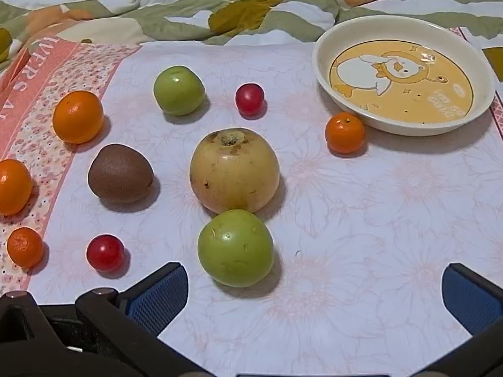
- i need the depth for the bowl
Answer in m. No need to be exact. Answer in a sentence.
- The bowl is at a depth of 0.44 m.
- In the real world, how wide is the large green apple @ column 236, row 247, in m? No need to be exact. Answer in a sentence.
- The true width of the large green apple @ column 236, row 247 is 0.05 m.
- how far is the large green apple @ column 236, row 247 from the bowl @ column 408, row 75 in real life
Answer in m. No need to be exact. Answer in a sentence.
- Taking depth into account, the bowl @ column 408, row 75 and the large green apple @ column 236, row 247 are 0.29 m apart.
- Compute the depth of the large green apple @ column 236, row 247 in camera coordinates. Answer in m. No need to be exact. Answer in a sentence.
- The z-distance from the camera to the large green apple @ column 236, row 247 is 0.26 m.
